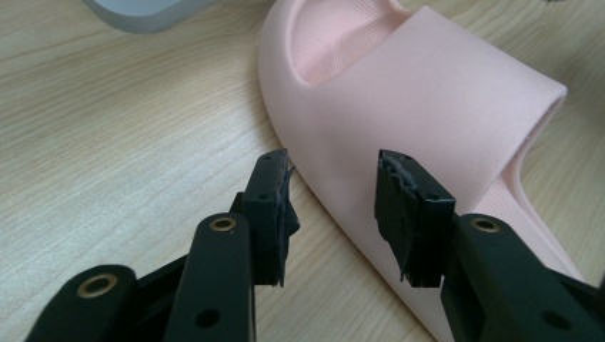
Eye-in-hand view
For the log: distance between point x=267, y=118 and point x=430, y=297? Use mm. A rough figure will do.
118 mm.

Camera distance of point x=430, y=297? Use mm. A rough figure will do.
134 mm.

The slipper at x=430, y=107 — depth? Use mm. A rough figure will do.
124 mm.

